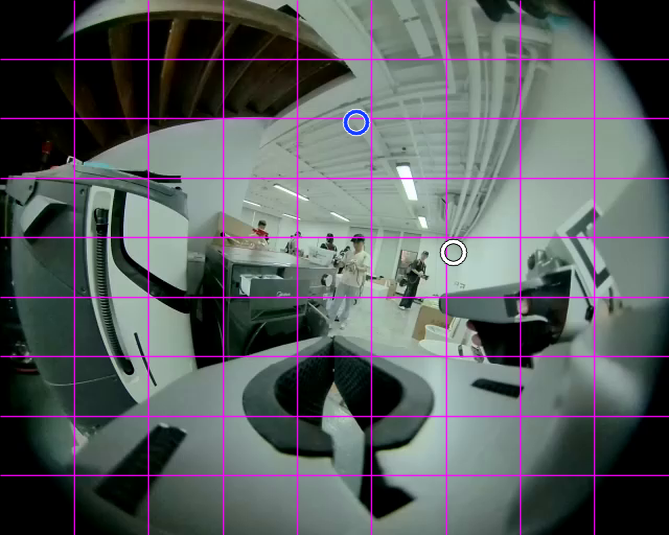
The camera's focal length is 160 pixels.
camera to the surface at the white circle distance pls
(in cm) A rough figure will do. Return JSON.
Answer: {"estimate_cm": 438}
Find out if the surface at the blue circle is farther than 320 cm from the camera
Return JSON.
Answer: {"estimate": false}
